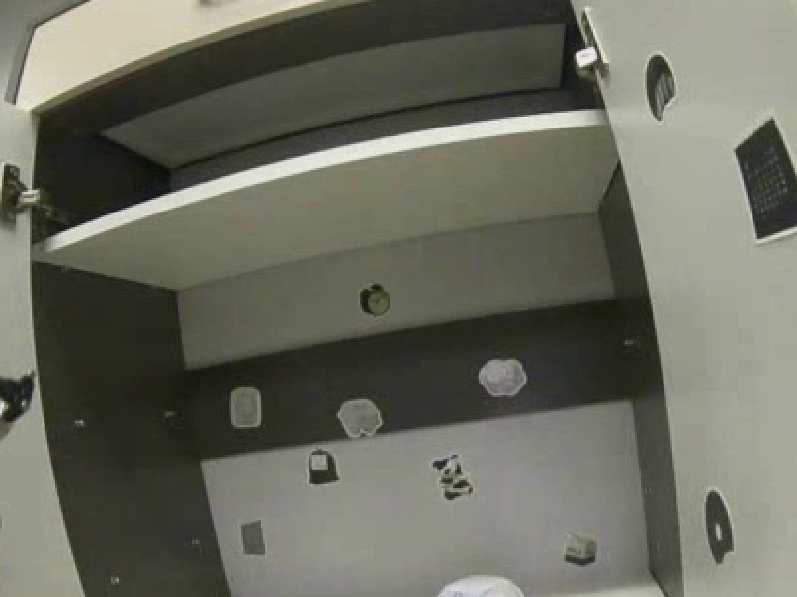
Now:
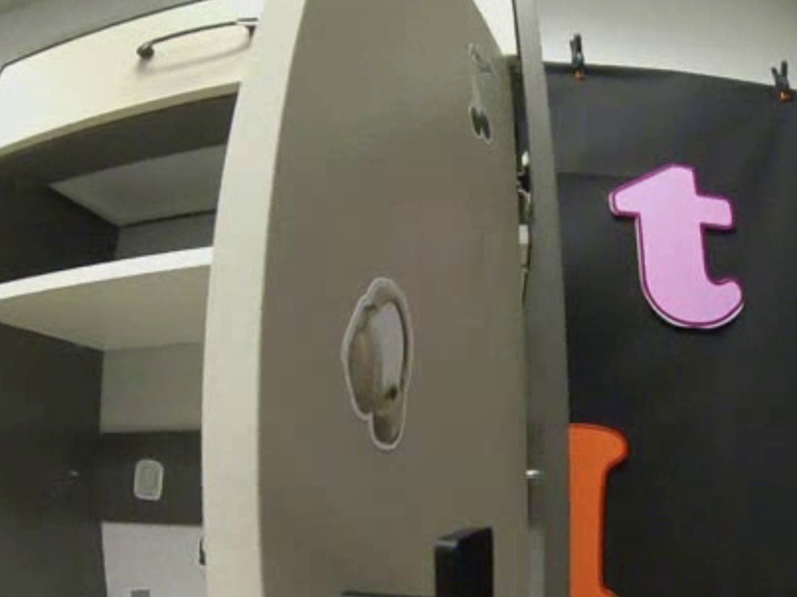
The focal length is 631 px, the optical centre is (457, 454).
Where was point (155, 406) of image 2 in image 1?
[236, 336]
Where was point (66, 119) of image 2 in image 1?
[127, 59]
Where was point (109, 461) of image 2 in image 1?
[202, 396]
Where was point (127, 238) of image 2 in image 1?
[180, 178]
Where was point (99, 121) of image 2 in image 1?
[164, 57]
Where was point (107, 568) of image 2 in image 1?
[212, 506]
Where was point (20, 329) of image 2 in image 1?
[96, 274]
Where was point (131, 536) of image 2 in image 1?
[234, 469]
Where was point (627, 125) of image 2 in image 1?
hidden
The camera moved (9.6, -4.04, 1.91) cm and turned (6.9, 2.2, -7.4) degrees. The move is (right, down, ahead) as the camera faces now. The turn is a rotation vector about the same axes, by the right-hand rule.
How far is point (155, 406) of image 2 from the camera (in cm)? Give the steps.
In image 1: (236, 336)
Lens distortion: too large to triangulate
Estimated depth ≈ 67.6 cm
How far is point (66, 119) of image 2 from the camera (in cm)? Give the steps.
In image 1: (127, 59)
Lens distortion: too large to triangulate
Estimated depth ≈ 41.7 cm
